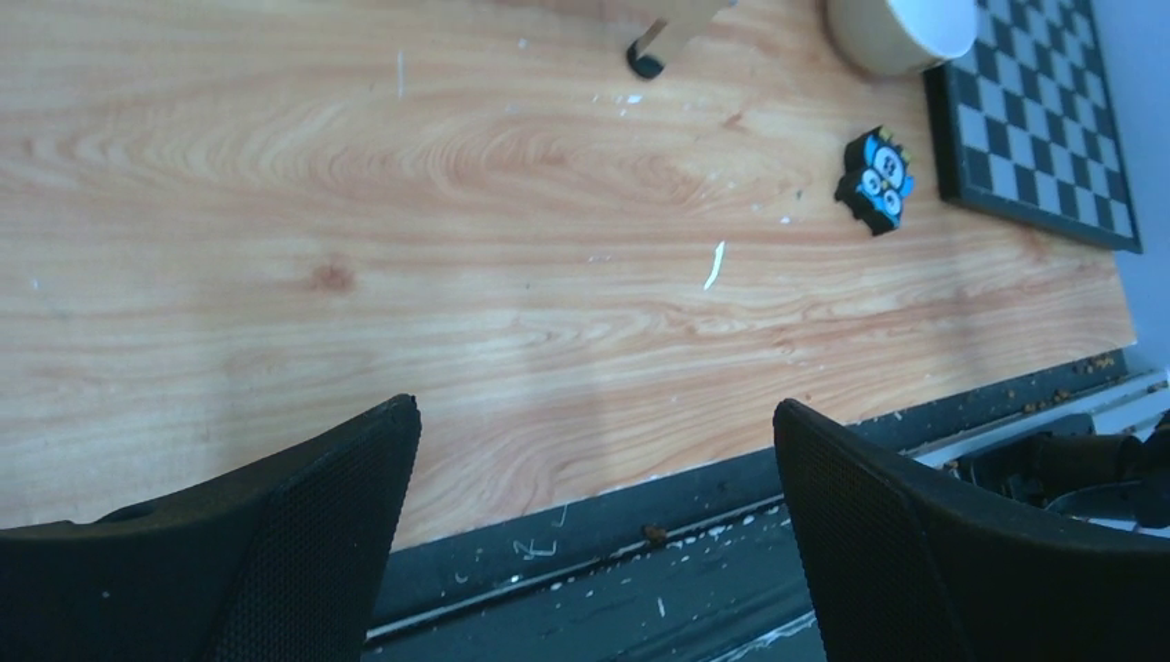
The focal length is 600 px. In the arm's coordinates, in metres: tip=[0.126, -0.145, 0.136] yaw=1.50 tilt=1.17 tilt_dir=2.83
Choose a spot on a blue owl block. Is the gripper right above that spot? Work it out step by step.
Blue owl block: pixel (875, 186)
Spot straight below the gripper: (450, 439)
Error right in the image ≈ 0.274 m
Error up in the image ≈ 0.183 m
Image right, in the arm's axes = (cos(yaw), sin(yaw)) = (cos(1.50), sin(1.50)) = (0.071, 0.997)
Image up, in the arm's axes = (-sin(yaw), cos(yaw)) = (-0.997, 0.071)
Move = error right · image right + error up · image up = 0.274 · (0.071, 0.997) + 0.183 · (-0.997, 0.071) = (-0.163, 0.286) m
Goal = tip + move = (0.126, -0.145) + (-0.163, 0.286) = (-0.037, 0.141) m
Length of the move = √((-0.163)² + 0.286²) = 0.329 m
Lined up (within 0.02 m)? 0.329 ≥ 0.02, so no
